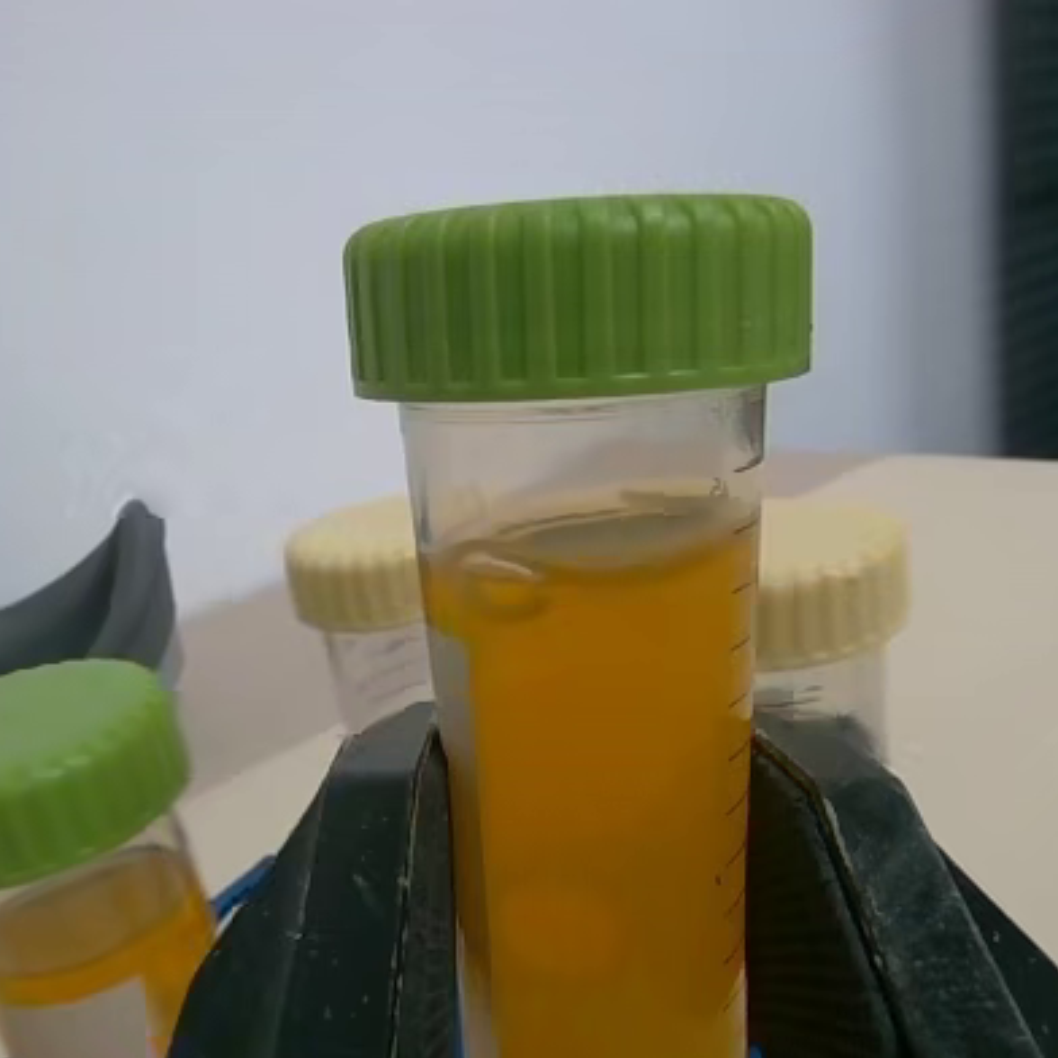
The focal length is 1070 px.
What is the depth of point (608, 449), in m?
0.072
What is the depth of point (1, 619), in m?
0.460
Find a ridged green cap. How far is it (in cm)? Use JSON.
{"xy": [560, 298], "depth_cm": 6.4}
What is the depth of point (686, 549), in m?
0.074
